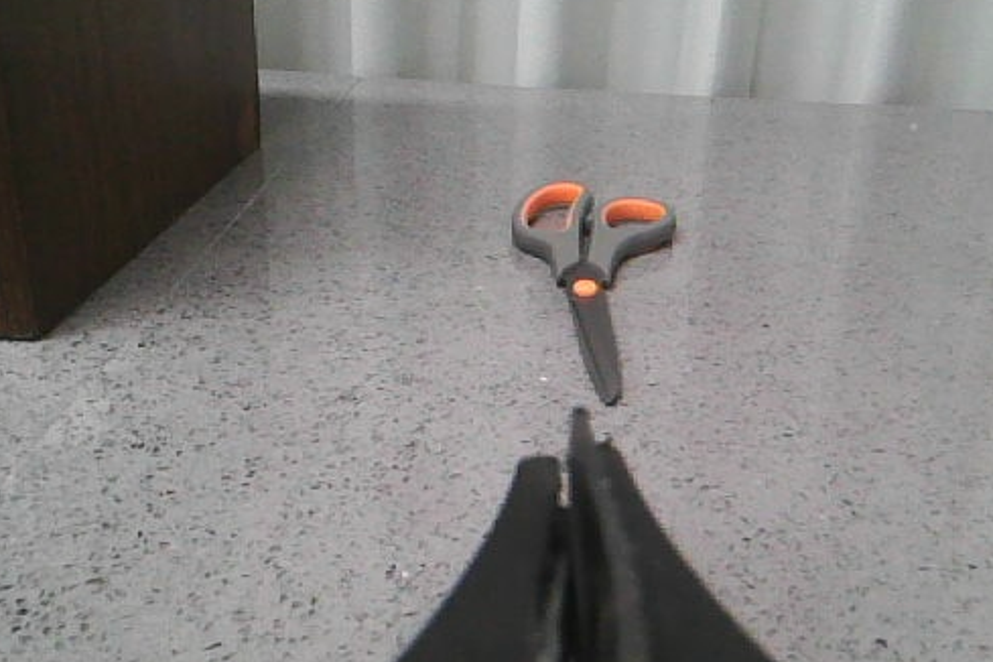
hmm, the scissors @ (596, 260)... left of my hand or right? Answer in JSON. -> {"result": "right"}
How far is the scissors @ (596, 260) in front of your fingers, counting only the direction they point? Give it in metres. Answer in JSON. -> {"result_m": 0.306}
